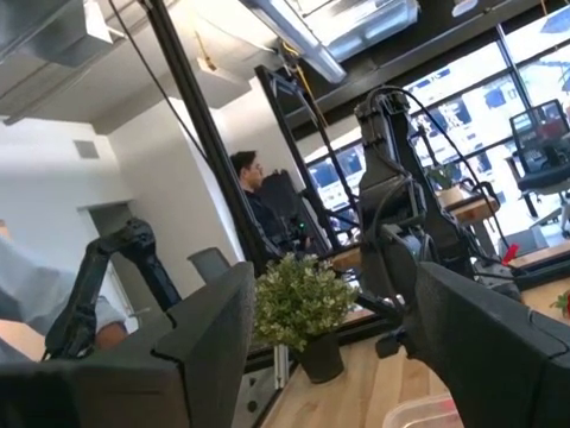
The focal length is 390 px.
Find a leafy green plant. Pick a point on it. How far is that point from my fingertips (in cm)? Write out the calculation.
Where the fingertips would meet: at (346, 278), depth ~ 10.9 cm
Leafy green plant: at (304, 297), depth ~ 62.8 cm
Forward = object depth - fingertip depth = 62.8 - 10.9 = 51.9 cm
Right of the fingertips ~ -1.7 cm
Down from the fingertips ~ 12.0 cm
Distance = sqrt(forward**2 + right**2 + down**2) = sqrt(51.9**2 + (-1.7)**2 + 12.0**2) = 53.3 cm
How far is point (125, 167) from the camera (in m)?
4.270
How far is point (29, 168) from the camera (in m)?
3.455
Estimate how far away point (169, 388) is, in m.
0.051
